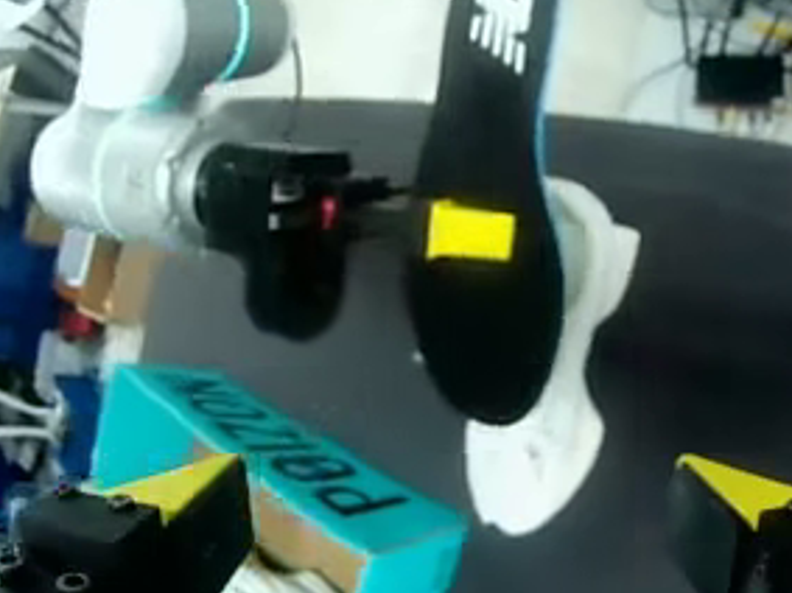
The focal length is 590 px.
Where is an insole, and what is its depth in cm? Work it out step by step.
Position in the image: (491, 188)
Edges: (415, 180), (541, 180)
Size in pixels = 541 - 415 = 126 px
Real size ≈ 6.6 cm
Distance from the camera = focal length × real size / size in pixels = 590 × 6.6 / 126 = 30.9 cm
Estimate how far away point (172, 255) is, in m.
0.819
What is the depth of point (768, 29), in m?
1.085
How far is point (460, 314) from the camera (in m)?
0.310
